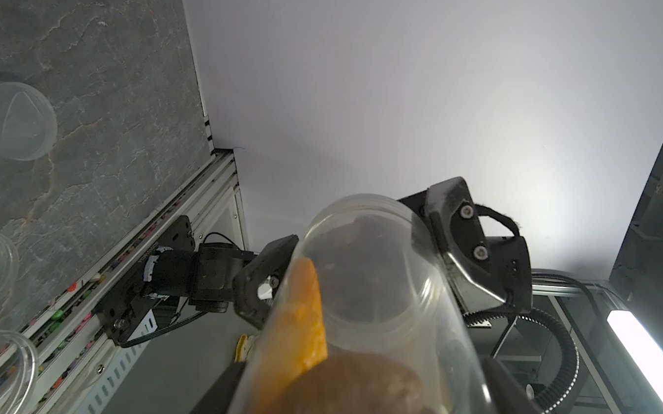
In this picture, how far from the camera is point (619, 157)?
Maybe 25.0 in.
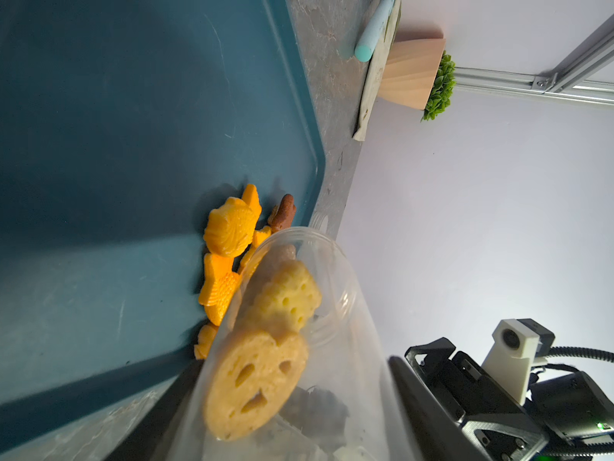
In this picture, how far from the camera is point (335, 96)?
Maybe 13.6 in.
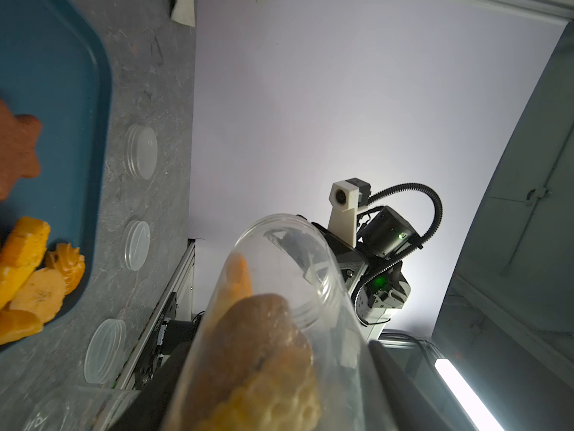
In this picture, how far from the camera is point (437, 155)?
Maybe 30.7 in.
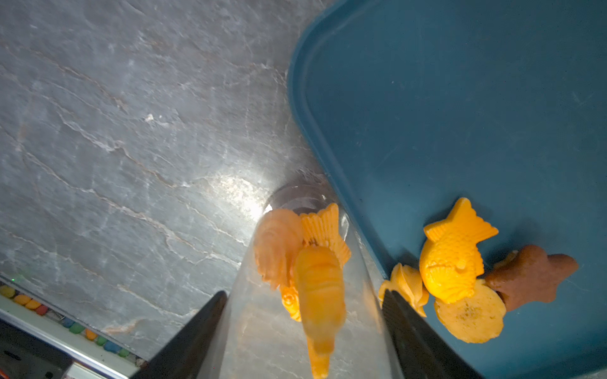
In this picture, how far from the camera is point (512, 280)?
Maybe 5.2 in.
